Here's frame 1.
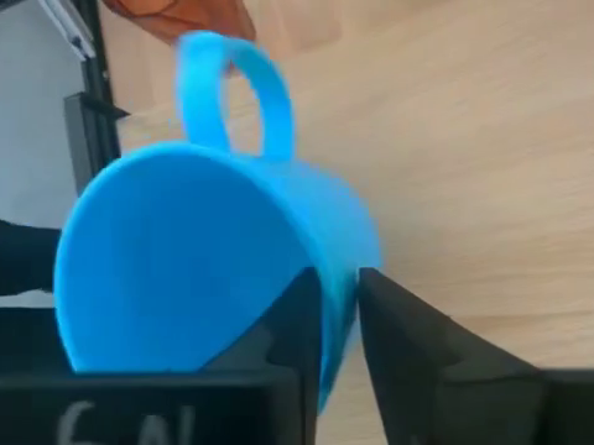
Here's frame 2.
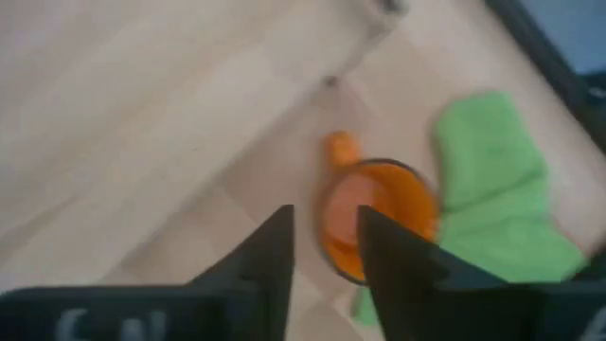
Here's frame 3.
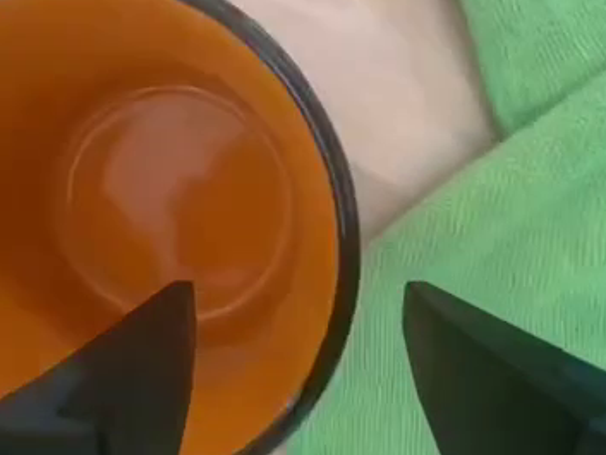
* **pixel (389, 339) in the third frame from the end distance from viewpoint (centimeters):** 8
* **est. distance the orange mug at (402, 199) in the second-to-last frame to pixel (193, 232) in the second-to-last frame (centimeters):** 24
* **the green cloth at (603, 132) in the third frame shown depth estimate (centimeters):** 19
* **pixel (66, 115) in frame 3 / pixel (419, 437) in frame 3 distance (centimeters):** 17
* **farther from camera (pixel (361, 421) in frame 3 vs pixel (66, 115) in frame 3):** pixel (361, 421) in frame 3
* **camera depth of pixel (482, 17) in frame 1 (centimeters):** 32
